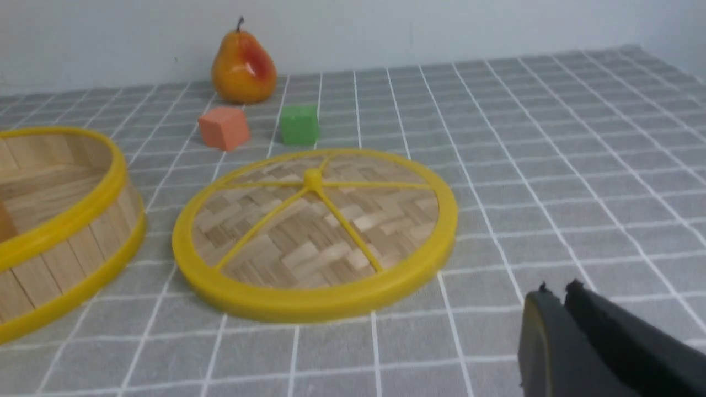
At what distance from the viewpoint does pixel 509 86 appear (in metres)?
0.642

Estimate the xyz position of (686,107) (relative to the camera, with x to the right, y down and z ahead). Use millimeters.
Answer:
(363, -103, 545)

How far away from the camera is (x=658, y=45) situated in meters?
0.740

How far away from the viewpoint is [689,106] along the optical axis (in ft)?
1.794

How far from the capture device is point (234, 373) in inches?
11.84

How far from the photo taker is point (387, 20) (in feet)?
2.386

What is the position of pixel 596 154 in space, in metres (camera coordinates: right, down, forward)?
(0.231, -0.045, 0.478)

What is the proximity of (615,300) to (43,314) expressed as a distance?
38.1 centimetres

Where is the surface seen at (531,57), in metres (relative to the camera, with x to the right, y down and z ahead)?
(0.260, -0.211, 0.731)

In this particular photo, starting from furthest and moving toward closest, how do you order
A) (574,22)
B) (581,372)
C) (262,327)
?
(574,22)
(262,327)
(581,372)

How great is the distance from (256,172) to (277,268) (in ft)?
0.455

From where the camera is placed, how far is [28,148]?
466 mm

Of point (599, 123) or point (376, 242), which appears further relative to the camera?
point (599, 123)

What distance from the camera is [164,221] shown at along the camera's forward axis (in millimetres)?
451

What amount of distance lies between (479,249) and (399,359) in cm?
11.9

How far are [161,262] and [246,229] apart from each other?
78 millimetres

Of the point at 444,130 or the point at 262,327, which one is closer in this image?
the point at 262,327

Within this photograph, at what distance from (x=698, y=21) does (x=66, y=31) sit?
0.926m

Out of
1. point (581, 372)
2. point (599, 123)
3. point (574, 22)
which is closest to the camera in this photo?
point (581, 372)

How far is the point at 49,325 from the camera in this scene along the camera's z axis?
13.83 inches

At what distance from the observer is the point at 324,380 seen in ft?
0.950

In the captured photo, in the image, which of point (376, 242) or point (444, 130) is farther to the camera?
point (444, 130)

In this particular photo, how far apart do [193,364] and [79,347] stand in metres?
0.086
